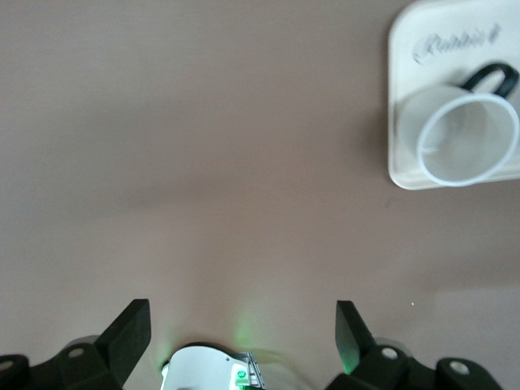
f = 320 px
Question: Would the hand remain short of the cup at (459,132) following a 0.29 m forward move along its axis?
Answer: nope

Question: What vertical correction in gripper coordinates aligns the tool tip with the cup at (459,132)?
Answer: up by 124 mm

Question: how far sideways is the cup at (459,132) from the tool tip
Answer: right by 253 mm

